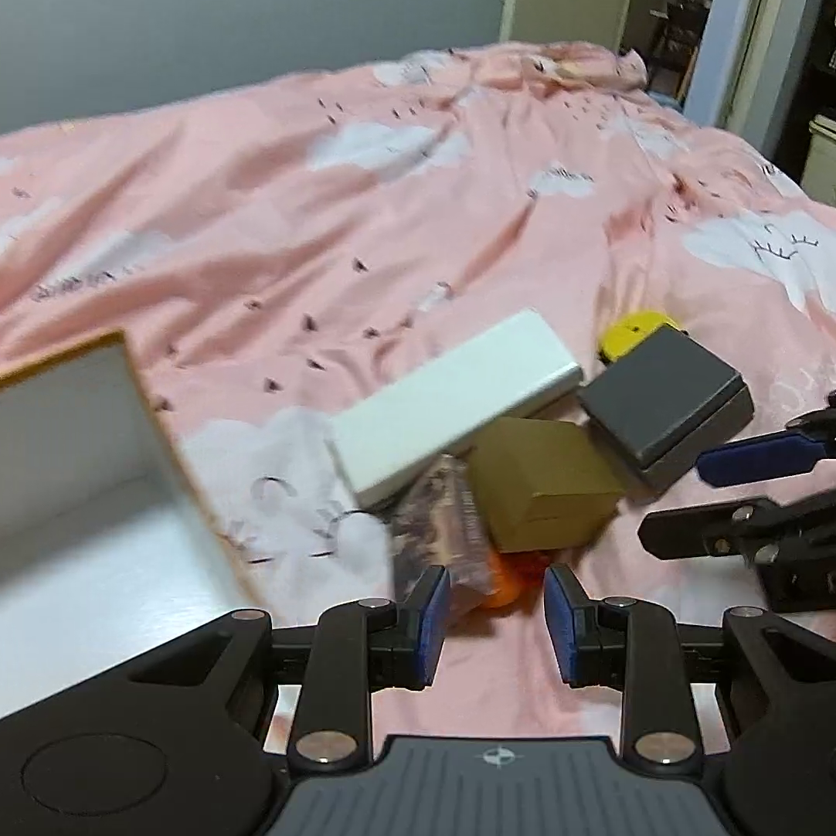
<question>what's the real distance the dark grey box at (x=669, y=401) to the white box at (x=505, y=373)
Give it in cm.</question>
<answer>roughly 9.8 cm</answer>
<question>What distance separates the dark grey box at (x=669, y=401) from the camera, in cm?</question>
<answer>29.2 cm, roughly.</answer>
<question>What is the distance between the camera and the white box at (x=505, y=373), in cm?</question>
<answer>The camera is 33.7 cm from the white box at (x=505, y=373).</answer>
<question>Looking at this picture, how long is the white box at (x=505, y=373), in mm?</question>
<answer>Around 150 mm long.</answer>
